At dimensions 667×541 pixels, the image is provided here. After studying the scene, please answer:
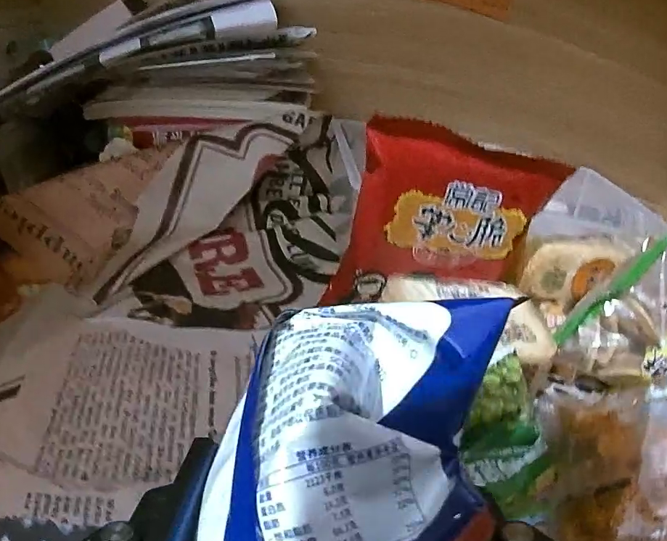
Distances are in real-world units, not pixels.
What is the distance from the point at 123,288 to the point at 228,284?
0.062 m

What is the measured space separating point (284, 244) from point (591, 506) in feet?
0.781

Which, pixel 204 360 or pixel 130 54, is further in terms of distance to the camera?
pixel 130 54

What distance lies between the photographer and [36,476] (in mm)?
118

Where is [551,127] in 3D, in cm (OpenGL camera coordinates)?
(24.7, 17.1, -45.0)

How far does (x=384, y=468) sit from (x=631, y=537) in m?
0.088

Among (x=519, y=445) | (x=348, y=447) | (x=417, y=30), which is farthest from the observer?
(x=417, y=30)

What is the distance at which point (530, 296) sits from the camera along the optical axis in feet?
0.744

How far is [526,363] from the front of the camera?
17.0 cm

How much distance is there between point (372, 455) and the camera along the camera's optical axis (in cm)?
6.8

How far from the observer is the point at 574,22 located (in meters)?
0.383

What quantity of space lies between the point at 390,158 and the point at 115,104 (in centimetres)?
25.8

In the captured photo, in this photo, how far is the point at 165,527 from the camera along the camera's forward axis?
0.070m

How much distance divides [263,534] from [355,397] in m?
0.028

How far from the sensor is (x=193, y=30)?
0.232 m

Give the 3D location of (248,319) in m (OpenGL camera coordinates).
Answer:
(-0.043, -0.025, -0.223)

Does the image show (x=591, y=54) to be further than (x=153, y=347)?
Yes

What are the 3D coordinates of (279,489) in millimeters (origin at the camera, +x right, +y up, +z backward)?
(-9, -34, -64)

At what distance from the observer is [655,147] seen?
46.1 centimetres

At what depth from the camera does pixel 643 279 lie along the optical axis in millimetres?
166

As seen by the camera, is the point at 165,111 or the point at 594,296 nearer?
the point at 594,296

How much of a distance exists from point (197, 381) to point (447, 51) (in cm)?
39.4

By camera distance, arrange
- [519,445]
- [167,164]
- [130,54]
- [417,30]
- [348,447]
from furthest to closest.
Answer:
[417,30] > [167,164] > [130,54] > [519,445] > [348,447]
